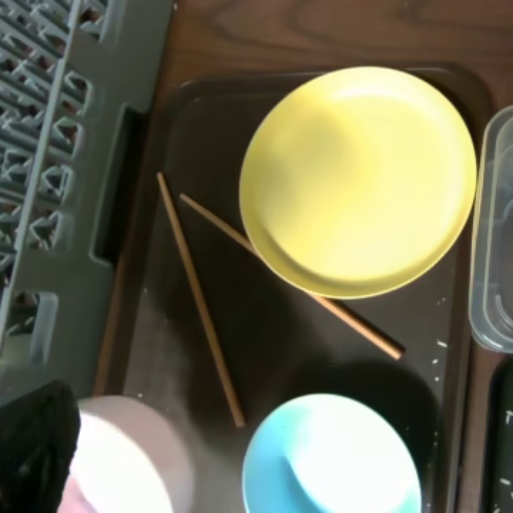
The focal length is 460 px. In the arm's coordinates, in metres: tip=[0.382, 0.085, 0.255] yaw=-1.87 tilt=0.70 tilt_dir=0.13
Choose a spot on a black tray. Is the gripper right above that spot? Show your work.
Black tray: pixel (295, 354)
Spot straight below the gripper: (419, 370)
Offset right in the image ≈ -0.094 m
Offset up in the image ≈ 0.011 m
Image right, in the arm's axes = (cos(yaw), sin(yaw)) = (cos(-1.87), sin(-1.87)) = (-0.295, -0.956)
Image up, in the arm's axes = (-sin(yaw), cos(yaw)) = (0.956, -0.295)
Move = offset right * image right + offset up * image up = -0.094 * (-0.295, -0.956) + 0.011 * (0.956, -0.295) = (0.038, 0.087) m
Target = tip + move = (0.382, 0.085) + (0.038, 0.087) = (0.420, 0.172) m
Distance to move = sqrt(0.038^2 + 0.087^2) = 0.095 m
Lined up (within 0.02 m)? 0.095 >= 0.02, so no
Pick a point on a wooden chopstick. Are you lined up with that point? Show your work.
Wooden chopstick: pixel (327, 304)
Spot straight below the gripper: (419, 370)
Offset right in the image ≈ -0.068 m
Offset up in the image ≈ 0.049 m
Image right, in the arm's axes = (cos(yaw), sin(yaw)) = (cos(-1.87), sin(-1.87)) = (-0.295, -0.956)
Image up, in the arm's axes = (-sin(yaw), cos(yaw)) = (0.956, -0.295)
Move = offset right * image right + offset up * image up = -0.068 * (-0.295, -0.956) + 0.049 * (0.956, -0.295) = (0.067, 0.051) m
Target = tip + move = (0.382, 0.085) + (0.067, 0.051) = (0.449, 0.136) m
Distance to move = sqrt(0.067^2 + 0.051^2) = 0.084 m
Lined up (within 0.02 m)? 0.084 >= 0.02, so no
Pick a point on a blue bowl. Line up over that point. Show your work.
Blue bowl: pixel (327, 462)
Spot straight below the gripper: (419, 370)
Offset right in the image ≈ -0.068 m
Offset up in the image ≈ -0.067 m
Image right, in the arm's axes = (cos(yaw), sin(yaw)) = (cos(-1.87), sin(-1.87)) = (-0.295, -0.956)
Image up, in the arm's axes = (-sin(yaw), cos(yaw)) = (0.956, -0.295)
Move = offset right * image right + offset up * image up = -0.068 * (-0.295, -0.956) + (-0.067) * (0.956, -0.295) = (-0.044, 0.085) m
Target = tip + move = (0.382, 0.085) + (-0.044, 0.085) = (0.338, 0.170) m
Distance to move = sqrt((-0.044)^2 + 0.085^2) = 0.096 m
Lined up before moving (within 0.02 m)? 0.096 >= 0.02, so no
